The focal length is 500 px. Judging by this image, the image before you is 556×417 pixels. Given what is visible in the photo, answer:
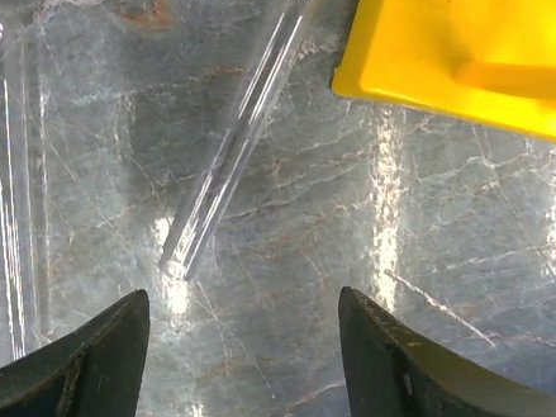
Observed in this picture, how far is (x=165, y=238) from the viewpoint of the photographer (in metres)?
0.194

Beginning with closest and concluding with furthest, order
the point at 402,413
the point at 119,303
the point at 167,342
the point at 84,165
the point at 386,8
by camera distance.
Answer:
1. the point at 402,413
2. the point at 119,303
3. the point at 386,8
4. the point at 84,165
5. the point at 167,342

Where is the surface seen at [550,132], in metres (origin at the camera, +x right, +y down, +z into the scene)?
(0.096, -0.027, 0.182)

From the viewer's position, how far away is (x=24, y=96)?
0.559ft

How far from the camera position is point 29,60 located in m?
0.167

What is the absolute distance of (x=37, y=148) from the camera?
0.581 feet

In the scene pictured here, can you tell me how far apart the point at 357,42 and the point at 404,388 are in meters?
0.120

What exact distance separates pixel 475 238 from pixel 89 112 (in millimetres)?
160

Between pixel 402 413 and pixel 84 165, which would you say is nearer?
pixel 402 413

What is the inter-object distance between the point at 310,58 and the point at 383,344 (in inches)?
4.41

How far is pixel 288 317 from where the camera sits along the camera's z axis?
213 mm

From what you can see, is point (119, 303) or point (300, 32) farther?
point (300, 32)

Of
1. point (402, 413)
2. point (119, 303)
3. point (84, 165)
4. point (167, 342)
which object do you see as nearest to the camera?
point (402, 413)

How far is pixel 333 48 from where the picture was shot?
0.177 m

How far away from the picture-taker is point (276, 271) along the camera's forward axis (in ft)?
0.672

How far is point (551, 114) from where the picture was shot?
0.179m

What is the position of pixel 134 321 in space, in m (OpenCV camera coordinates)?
(-0.037, 0.029, 0.125)

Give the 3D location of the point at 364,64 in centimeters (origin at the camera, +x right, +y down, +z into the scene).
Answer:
(2.8, -4.7, 16.6)

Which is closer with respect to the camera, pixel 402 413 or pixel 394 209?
pixel 402 413

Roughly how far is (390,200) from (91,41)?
12.4 centimetres

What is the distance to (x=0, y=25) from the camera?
16.2 centimetres

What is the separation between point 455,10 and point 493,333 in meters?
0.142

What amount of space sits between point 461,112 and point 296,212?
0.069 metres
